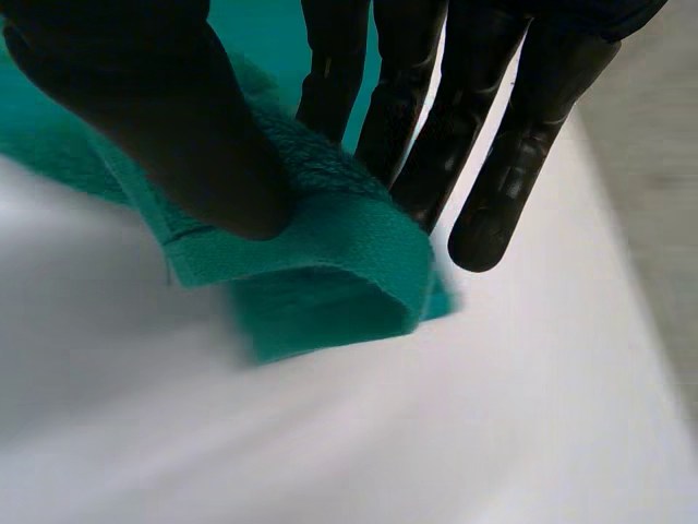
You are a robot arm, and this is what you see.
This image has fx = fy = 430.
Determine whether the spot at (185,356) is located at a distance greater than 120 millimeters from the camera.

yes

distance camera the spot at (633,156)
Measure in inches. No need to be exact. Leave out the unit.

23

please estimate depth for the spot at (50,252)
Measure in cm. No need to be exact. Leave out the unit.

21

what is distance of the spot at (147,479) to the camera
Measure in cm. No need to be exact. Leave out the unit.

20

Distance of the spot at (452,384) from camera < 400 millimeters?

yes

